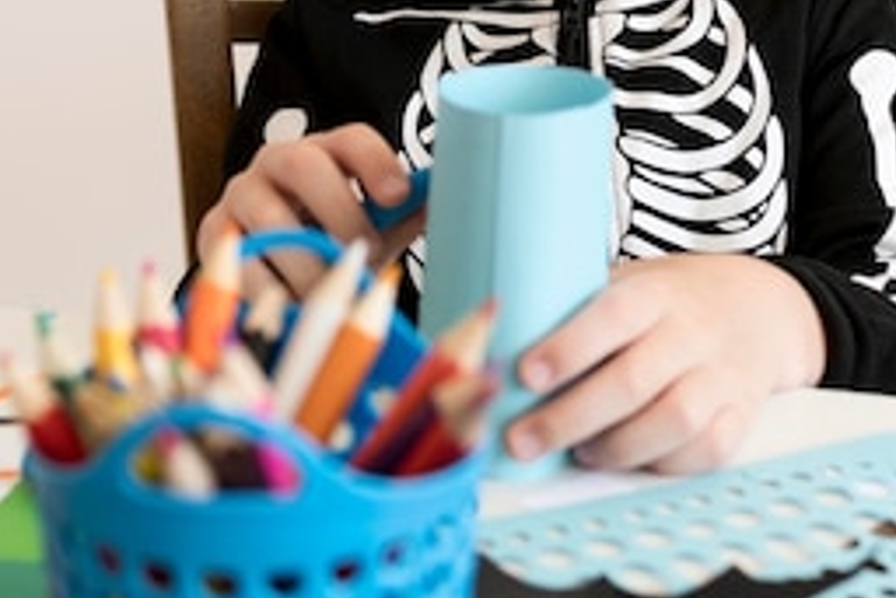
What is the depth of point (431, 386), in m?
0.457
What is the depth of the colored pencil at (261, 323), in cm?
47.5
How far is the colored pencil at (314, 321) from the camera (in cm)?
47.1
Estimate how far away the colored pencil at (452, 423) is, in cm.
43.1
